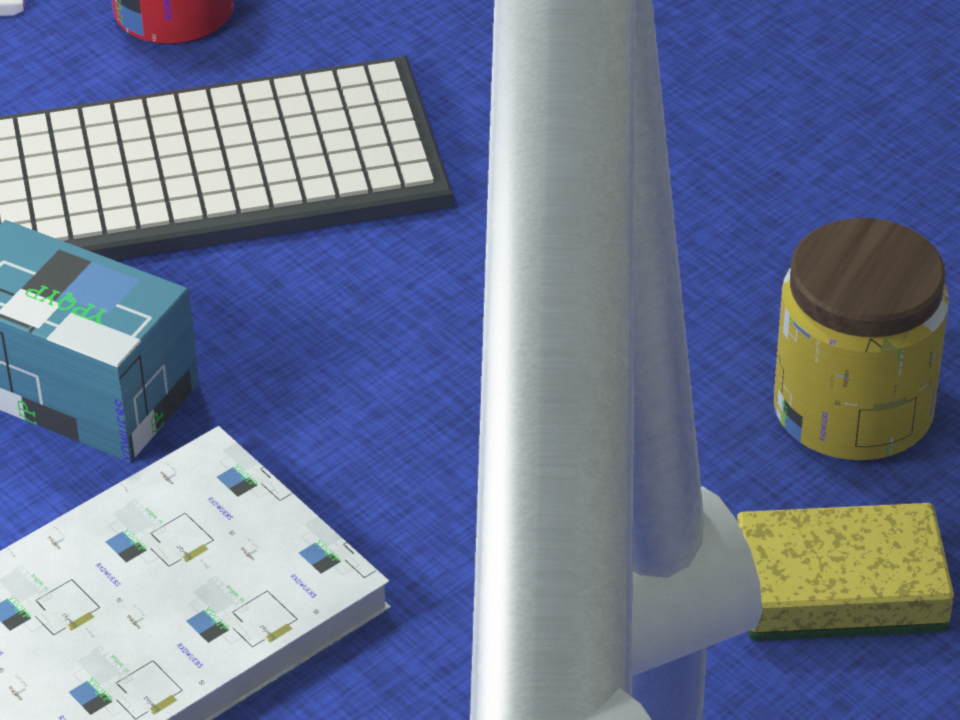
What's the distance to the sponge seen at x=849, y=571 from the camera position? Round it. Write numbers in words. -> One hundred forty-seven centimetres
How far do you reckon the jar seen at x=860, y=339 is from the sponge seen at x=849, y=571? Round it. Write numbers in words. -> Twelve centimetres
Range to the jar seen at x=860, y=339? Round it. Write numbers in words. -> One hundred fifty centimetres
